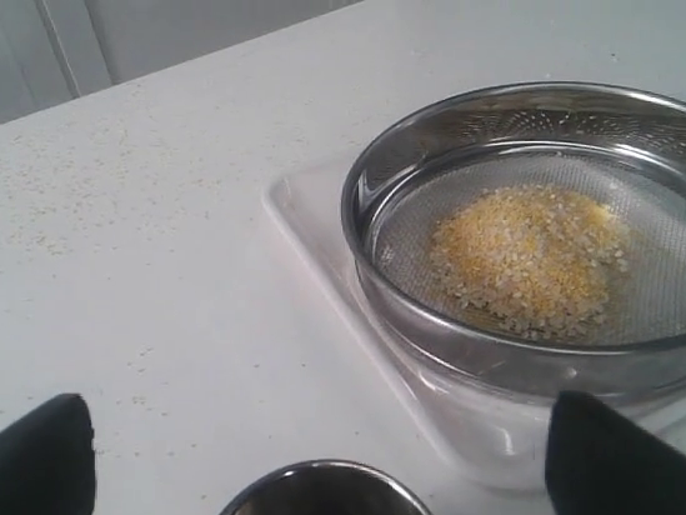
**Question:** Say the sieve at <514, 355> is blown leftward. Does it drift toward the edge or the middle of the image?
**Answer:** The middle

**Question:** To drag a selection box from the center of the grains at <526, 256> to the center of the sieve at <514, 355> in top-origin pixel coordinates, would the y displacement be positive or negative?
**Answer:** Positive

**Question:** Quick one, camera's view: which side of the grains at <526, 256> is farther from the gripper, left or right?
**Answer:** Right

